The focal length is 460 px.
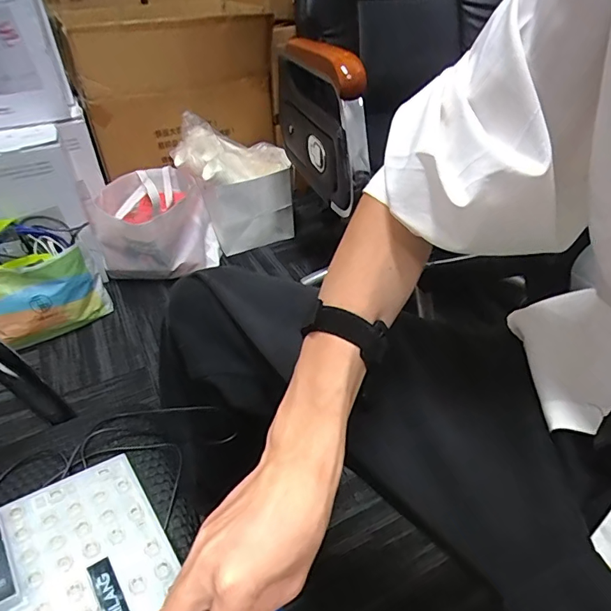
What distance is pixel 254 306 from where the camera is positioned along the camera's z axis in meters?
0.484

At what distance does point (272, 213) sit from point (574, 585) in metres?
1.360

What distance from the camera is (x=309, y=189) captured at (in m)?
1.776

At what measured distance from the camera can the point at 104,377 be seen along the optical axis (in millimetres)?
1131

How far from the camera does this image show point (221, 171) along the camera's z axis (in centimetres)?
138.1

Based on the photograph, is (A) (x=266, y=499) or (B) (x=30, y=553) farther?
(B) (x=30, y=553)

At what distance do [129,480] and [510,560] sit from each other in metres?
0.307

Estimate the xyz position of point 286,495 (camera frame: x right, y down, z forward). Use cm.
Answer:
(-1.3, 12.7, 30.7)

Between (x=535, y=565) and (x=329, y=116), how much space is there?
1096 mm

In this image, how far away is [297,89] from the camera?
42.74 inches

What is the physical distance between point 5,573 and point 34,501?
56 millimetres

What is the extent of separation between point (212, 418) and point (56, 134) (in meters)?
1.097

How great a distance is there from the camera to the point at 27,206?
4.396ft

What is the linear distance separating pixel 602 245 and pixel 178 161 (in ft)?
4.396

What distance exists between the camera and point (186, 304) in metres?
0.488

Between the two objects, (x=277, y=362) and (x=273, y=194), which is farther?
(x=273, y=194)

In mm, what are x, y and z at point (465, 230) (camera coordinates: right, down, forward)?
(105, -49, 301)

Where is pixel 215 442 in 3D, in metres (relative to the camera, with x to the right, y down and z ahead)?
(-0.095, 0.145, 0.486)

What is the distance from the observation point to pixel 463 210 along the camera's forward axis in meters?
0.293

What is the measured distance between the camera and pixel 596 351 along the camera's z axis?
376 millimetres

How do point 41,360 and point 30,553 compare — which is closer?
point 30,553

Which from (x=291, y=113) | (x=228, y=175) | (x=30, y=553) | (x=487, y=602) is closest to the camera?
(x=30, y=553)

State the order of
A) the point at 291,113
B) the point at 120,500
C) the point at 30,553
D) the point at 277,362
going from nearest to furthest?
the point at 30,553, the point at 120,500, the point at 277,362, the point at 291,113
